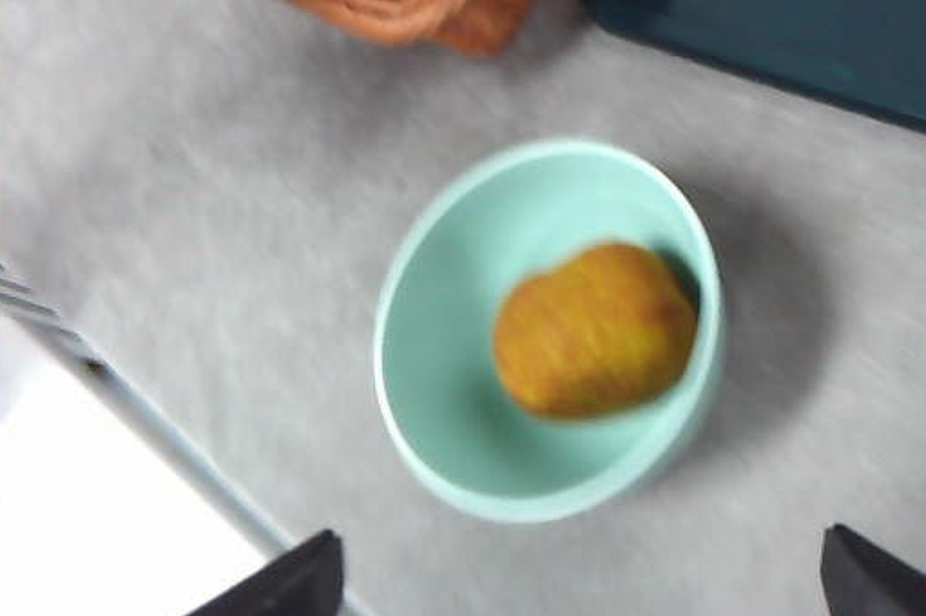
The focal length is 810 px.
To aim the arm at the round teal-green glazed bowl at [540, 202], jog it 1.5 cm left and 1.8 cm up.
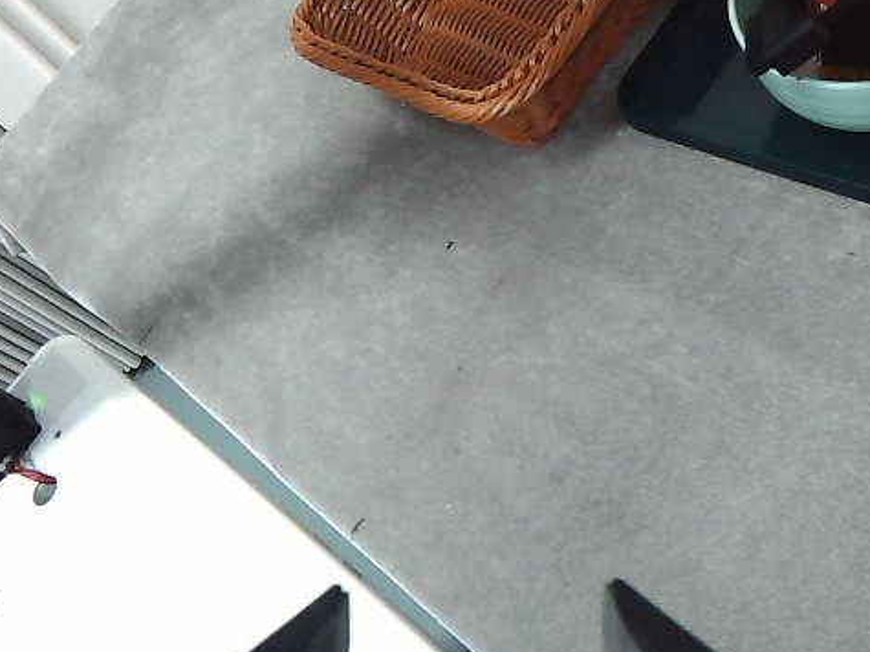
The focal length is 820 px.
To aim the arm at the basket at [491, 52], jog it 1.1 cm right and 9.2 cm up.
